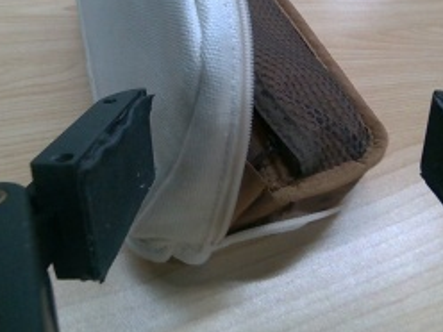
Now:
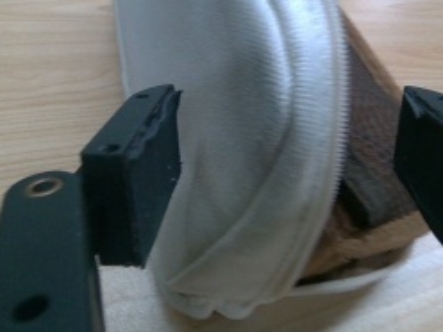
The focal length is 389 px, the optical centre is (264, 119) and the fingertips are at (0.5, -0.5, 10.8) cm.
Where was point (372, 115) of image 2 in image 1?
[305, 83]
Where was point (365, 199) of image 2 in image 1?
[296, 151]
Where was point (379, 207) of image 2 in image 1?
[309, 158]
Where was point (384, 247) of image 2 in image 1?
[316, 191]
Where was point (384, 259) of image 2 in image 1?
[322, 205]
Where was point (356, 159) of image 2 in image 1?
[290, 120]
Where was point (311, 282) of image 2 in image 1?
[255, 225]
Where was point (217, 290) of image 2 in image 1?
[169, 227]
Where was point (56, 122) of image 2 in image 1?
[27, 111]
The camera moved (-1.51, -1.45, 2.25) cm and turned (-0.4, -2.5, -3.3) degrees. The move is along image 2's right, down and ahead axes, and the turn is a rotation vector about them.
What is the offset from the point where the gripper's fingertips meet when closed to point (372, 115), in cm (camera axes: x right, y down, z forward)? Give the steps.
Same point in image 1: (305, 83)
Lens distortion: small
Corrected for the turn = (305, 83) rotated by (0.4, 2.5, 3.3) degrees = (324, 83)
Shift in x = 324 - 372 = -48 px
Pixels from centre = 324 - 264 = 60 px
Depth = (focal length * move right - pixels from centre * move ahead) / shift = (389 * (-1.51) - 60 * 2.25) / (-48) = (-587.39 - 135) / (-48) = -722.39 / (-48) = 15.0 cm
Right of the camera = (x - centre x) * depth / focal length = (372 - 264) * 15.0 / 389 = 4.2 cm
Down from the camera = (y - centre y) * depth / focal length = (115 - 119) * 15.0 / 389 = -0.2 cm
Offset = (right, down, depth) - fingertips = (4.2, -0.2, 15.0) - (0.5, -0.5, 10.8) = (3.7, 0.3, 4.2) cm
Would the fingertips close on that exact spot? no
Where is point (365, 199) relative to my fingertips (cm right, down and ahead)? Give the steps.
Same point in image 1: (296, 151)
Lens distortion: small
Corrected for the turn = (296, 151) rotated by (0.4, 2.5, 3.3) degrees = (311, 151)
Shift in x = 311 - 365 = -54 px
Pixels from centre = 311 - 264 = 47 px
Depth = (focal length * move right - pixels from centre * move ahead) / shift = (389 * (-1.51) - 47 * 2.25) / (-54) = (-587.39 - 105.75) / (-54) = -693.14 / (-54) = 12.8 cm
Right of the camera = (x - centre x) * depth / focal length = (365 - 264) * 12.8 / 389 = 3.3 cm
Down from the camera = (y - centre y) * depth / focal length = (199 - 119) * 12.8 / 389 = 2.6 cm
Offset = (right, down, depth) - fingertips = (3.3, 2.6, 12.8) - (0.5, -0.5, 10.8) = (2.8, 3.1, 2.0) cm
Would the fingertips close on that exact spot? no
